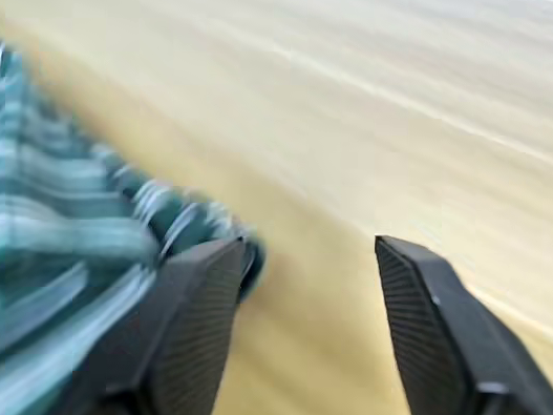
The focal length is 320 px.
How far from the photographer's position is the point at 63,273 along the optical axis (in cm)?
12.3

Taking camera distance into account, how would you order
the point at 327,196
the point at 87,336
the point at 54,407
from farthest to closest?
the point at 327,196
the point at 87,336
the point at 54,407

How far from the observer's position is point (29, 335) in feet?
0.358

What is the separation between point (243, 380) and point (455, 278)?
0.094m

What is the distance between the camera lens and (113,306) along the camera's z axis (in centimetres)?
12.1

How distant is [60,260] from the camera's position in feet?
0.408

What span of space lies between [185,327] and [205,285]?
0.011 m

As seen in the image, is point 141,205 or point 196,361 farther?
point 141,205

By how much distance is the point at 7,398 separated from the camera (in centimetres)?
9.7

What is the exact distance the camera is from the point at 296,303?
0.143 metres

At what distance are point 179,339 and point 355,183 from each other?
147 millimetres

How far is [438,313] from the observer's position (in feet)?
0.206

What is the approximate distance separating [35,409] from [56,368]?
0.012m

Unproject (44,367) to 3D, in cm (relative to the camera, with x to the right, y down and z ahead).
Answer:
(-7.7, 5.3, 10.4)

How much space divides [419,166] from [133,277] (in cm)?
16.8

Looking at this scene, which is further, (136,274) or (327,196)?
(327,196)

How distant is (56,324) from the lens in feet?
0.378

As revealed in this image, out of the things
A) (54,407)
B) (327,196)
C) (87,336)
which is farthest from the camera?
(327,196)

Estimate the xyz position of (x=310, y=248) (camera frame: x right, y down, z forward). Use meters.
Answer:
(0.017, 0.021, 0.160)

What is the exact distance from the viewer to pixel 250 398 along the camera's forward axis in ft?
0.401

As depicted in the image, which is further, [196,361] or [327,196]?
[327,196]

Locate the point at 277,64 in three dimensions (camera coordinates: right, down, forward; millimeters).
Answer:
(1, -115, 262)
